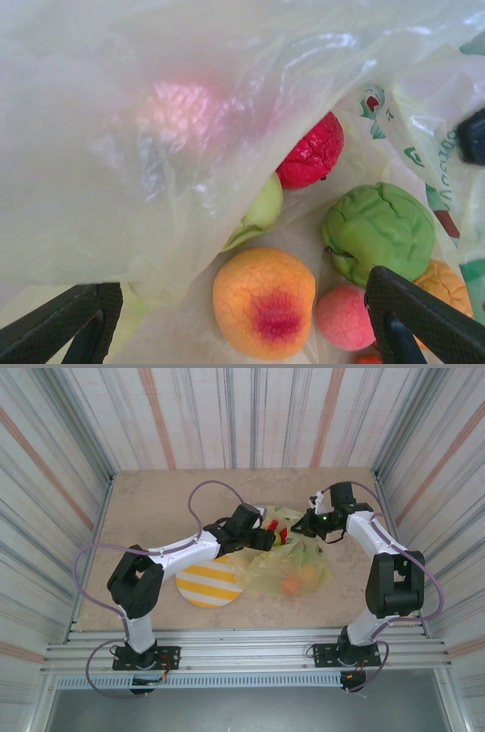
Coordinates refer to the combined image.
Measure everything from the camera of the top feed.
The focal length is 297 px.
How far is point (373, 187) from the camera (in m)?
0.20
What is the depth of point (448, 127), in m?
0.11
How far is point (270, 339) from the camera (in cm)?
15.4
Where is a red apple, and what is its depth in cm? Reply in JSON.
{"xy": [310, 152], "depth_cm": 18.6}
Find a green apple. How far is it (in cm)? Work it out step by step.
Position in the image: (379, 228)
Edge pixels: (324, 239), (434, 227)
Size in pixels = √((434 − 324)² + (239 − 227)²) = 111 px
Actual size ≈ 7.2 cm
Distance from the camera = focal length × actual size / size in pixels = 297 × 7.2 / 111 = 19.3 cm
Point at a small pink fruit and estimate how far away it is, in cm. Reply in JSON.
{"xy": [345, 317], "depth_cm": 19.6}
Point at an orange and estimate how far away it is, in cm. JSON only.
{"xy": [443, 284], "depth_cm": 19.9}
